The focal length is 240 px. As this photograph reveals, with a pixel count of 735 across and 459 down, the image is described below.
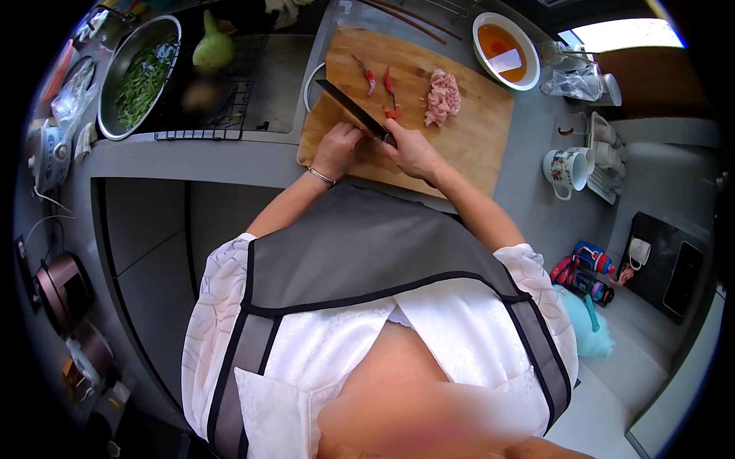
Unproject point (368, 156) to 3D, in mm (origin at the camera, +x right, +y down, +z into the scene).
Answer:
(-11, -145, 441)

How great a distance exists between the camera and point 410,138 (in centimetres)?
33.7

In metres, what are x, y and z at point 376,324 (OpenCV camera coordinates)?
(0.001, 0.066, 0.159)

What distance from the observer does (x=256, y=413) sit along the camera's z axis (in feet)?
0.342

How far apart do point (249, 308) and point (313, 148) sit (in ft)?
1.094

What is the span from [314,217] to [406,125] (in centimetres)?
30.0

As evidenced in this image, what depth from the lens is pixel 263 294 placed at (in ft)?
0.580

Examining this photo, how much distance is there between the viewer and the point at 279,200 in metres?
0.342

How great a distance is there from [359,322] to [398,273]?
0.163ft

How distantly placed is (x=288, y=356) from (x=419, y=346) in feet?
0.323

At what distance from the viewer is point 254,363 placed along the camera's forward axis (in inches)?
5.39

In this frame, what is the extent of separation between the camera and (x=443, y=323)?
172 millimetres

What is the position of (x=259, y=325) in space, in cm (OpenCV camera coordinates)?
(-8.9, 7.3, 15.6)

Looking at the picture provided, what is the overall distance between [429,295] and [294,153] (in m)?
0.362

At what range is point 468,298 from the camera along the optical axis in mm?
188

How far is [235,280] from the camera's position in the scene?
214 millimetres

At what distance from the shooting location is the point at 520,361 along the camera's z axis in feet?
0.476

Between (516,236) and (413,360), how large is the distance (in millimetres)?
252
